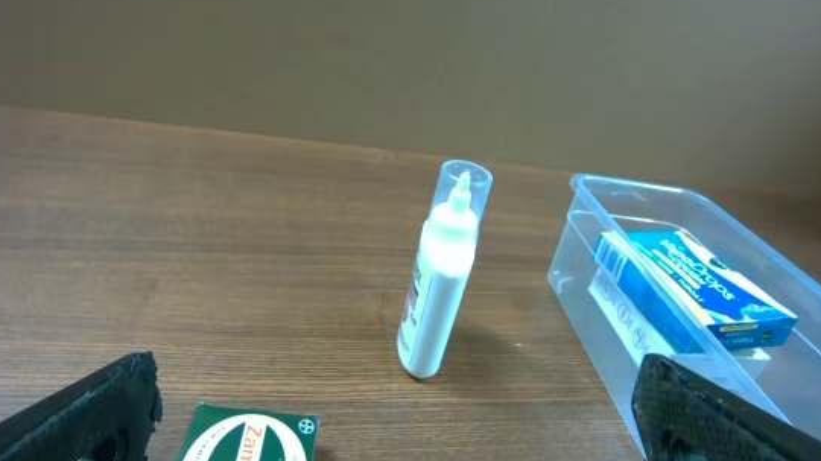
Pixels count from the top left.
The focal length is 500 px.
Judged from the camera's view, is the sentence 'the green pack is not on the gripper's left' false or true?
false
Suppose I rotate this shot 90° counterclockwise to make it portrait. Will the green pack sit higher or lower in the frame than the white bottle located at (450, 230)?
lower
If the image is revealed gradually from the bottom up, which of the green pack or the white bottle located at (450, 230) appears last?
the white bottle
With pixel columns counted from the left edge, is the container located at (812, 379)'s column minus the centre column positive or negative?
positive
